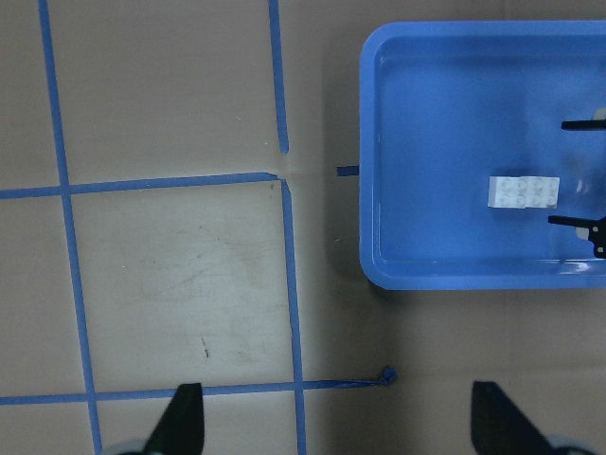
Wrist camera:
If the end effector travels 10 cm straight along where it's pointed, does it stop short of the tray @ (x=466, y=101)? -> yes
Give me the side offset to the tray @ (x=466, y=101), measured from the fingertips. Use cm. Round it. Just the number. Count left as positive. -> -15
